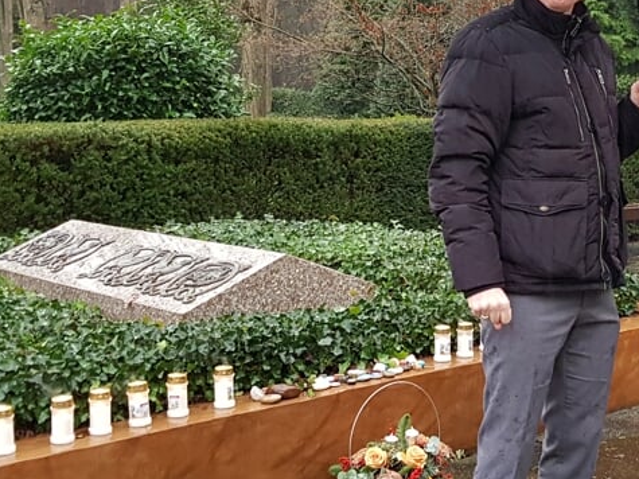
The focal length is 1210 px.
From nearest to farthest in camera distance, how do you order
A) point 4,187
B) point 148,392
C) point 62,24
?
point 148,392
point 4,187
point 62,24

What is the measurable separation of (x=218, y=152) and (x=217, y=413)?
5478 mm

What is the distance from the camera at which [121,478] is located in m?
4.03

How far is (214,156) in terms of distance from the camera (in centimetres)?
960

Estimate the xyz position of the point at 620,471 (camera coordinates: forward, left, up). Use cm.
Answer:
(471, -119, -92)

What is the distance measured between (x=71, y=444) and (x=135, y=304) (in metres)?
2.00

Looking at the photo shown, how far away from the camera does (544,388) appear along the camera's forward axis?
3.11 metres

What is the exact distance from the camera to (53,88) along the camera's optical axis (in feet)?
34.5

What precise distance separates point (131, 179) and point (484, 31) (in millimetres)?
6439

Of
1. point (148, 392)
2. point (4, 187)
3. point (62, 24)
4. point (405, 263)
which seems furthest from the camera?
point (62, 24)

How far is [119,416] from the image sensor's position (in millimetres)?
4347

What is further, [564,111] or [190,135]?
[190,135]

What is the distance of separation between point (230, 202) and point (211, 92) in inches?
57.2

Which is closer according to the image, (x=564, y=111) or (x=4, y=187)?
(x=564, y=111)

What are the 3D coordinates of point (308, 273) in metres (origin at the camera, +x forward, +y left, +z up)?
(5.98, 0.04, -0.17)

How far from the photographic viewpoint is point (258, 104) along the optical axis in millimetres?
16304

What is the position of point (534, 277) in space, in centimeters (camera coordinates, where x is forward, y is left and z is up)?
(301, -54, -10)

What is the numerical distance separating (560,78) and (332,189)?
7.32 m

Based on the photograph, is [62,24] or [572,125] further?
[62,24]

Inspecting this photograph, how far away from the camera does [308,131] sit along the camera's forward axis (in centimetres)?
1016

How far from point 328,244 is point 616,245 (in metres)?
4.21

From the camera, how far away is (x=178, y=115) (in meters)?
10.6

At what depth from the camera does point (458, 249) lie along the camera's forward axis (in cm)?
297
